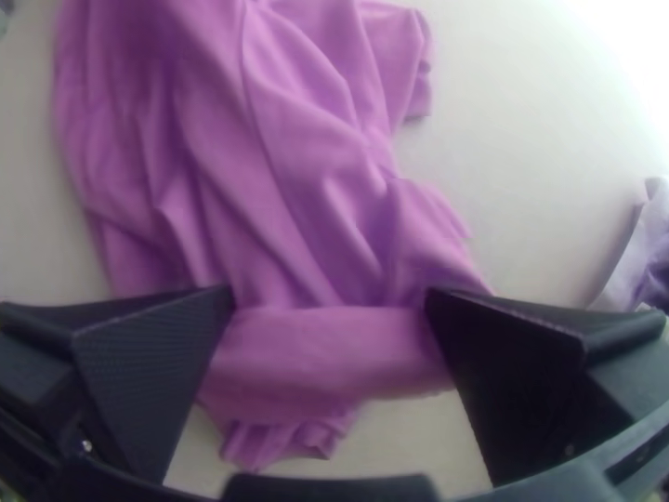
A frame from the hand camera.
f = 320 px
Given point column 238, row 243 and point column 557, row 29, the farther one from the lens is point column 557, row 29.
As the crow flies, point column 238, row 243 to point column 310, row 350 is four centimetres.
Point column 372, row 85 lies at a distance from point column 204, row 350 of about thirteen centimetres.
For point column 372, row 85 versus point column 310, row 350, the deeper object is point column 372, row 85.
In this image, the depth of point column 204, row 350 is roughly nine centimetres.
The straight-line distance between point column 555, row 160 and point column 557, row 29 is fourteen centimetres.
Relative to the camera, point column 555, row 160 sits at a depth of seventeen centimetres.
